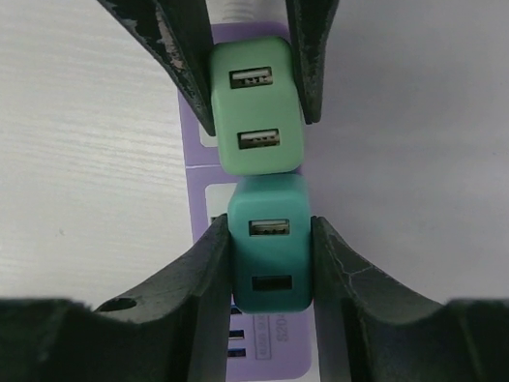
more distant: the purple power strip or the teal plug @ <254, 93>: The purple power strip
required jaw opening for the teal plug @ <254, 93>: 2.5 cm
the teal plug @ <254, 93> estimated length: 3.9 cm
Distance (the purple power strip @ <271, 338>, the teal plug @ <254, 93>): 11.9 cm
